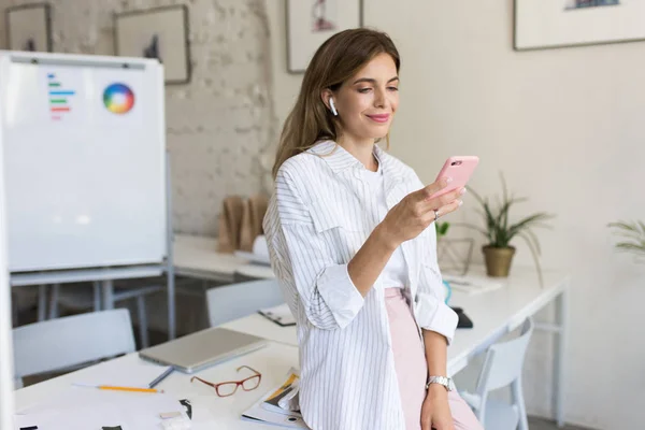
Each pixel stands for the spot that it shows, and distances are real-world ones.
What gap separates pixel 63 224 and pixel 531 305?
6.23 feet

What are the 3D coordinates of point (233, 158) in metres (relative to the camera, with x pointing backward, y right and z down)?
(-3.52, -0.50, -0.32)

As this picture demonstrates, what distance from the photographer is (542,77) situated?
8.14ft

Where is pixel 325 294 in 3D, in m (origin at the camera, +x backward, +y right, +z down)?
(-1.16, 0.01, 0.15)

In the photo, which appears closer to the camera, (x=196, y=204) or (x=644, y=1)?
(x=644, y=1)

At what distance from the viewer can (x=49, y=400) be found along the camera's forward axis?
1350 millimetres

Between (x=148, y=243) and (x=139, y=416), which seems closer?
(x=139, y=416)

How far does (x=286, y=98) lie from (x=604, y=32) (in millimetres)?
1526

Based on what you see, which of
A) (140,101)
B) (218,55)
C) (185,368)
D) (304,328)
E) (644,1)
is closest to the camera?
(304,328)

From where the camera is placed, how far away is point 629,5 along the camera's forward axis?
2.26 metres

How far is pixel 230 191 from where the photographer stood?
140 inches

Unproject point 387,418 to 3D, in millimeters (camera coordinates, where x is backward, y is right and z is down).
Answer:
(-1144, 120, 377)

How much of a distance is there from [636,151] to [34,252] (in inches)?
96.0

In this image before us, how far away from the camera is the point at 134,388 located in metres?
1.41

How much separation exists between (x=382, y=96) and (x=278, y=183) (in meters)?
0.28

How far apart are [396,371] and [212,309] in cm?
98

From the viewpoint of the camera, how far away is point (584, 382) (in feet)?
8.30

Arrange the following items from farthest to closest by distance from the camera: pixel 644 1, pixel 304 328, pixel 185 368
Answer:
pixel 644 1 → pixel 185 368 → pixel 304 328

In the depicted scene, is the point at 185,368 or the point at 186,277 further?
the point at 186,277

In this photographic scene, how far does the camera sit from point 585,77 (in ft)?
7.87

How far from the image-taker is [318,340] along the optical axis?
119 cm

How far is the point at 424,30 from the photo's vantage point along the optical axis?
271 cm

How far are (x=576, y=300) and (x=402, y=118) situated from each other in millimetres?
1078
